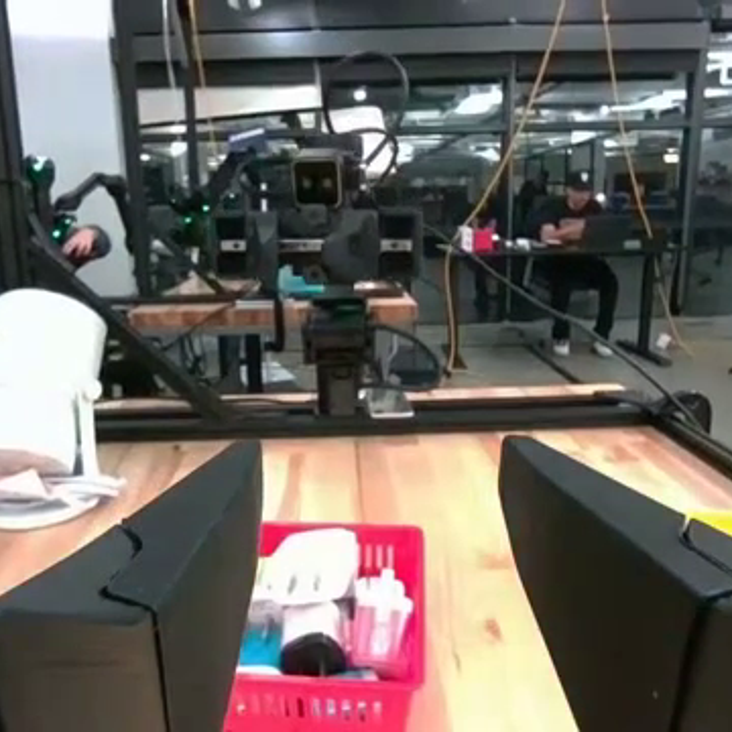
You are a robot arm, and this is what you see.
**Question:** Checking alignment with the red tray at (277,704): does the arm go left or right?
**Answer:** left

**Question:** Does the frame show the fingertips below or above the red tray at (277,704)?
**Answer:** above

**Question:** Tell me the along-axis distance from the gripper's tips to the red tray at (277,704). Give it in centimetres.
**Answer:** 12.8

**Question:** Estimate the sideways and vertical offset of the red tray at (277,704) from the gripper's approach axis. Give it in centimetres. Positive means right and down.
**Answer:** -3.7, 19.4

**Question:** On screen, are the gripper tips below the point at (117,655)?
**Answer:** no

